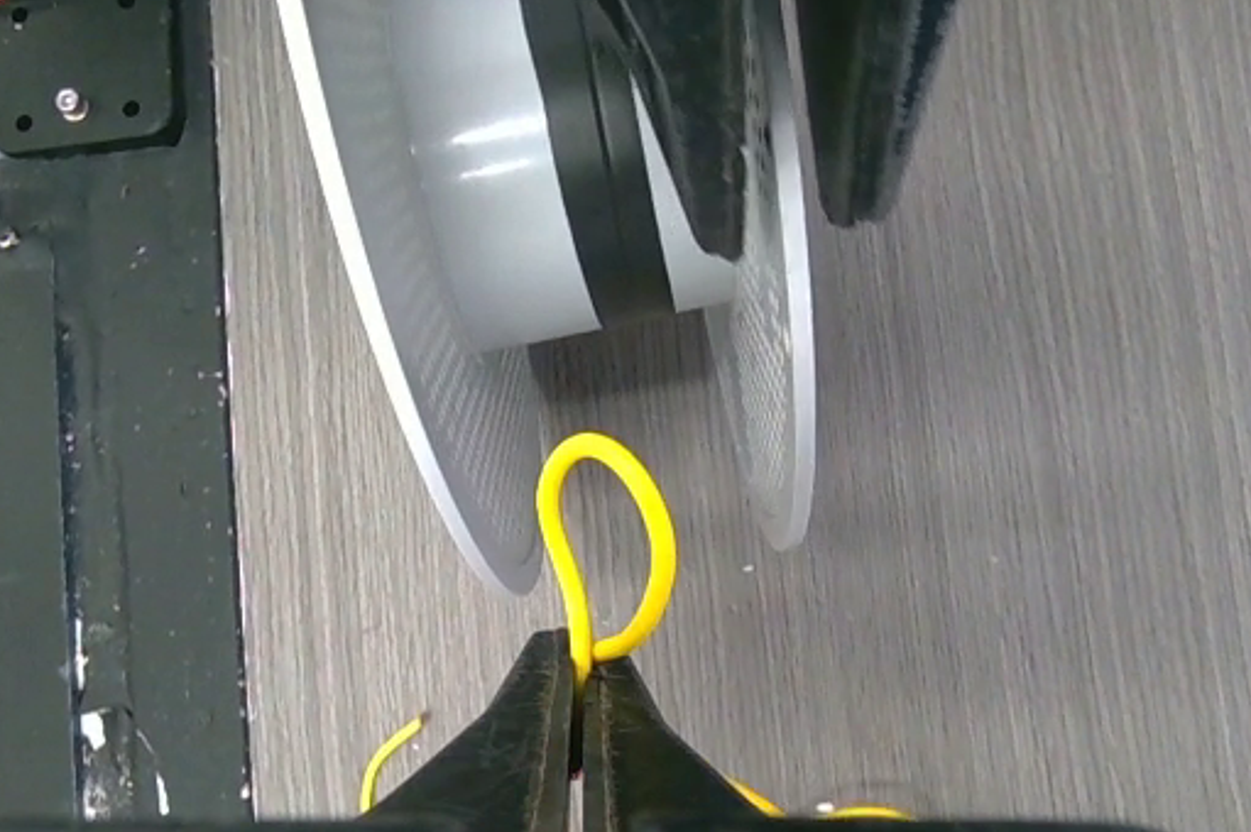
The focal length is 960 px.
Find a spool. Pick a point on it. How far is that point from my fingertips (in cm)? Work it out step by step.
Where the fingertips would meet: at (578, 663), depth ≈ 14.9 cm
Spool: at (503, 199), depth ≈ 19.4 cm
Ahead = object depth - fingertip depth = 19.4 - 14.9 = 4.5 cm
Right of the fingertips ≈ -1.6 cm
Down from the fingertips ≈ -8.8 cm
Straight-line distance = sqrt(ahead^2 + right^2 + down^2) = sqrt(4.5^2 + (-1.6)^2 + (-8.8)^2) = 10.0 cm
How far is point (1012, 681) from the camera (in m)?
0.303
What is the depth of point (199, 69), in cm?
34.1
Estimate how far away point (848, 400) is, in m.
0.313
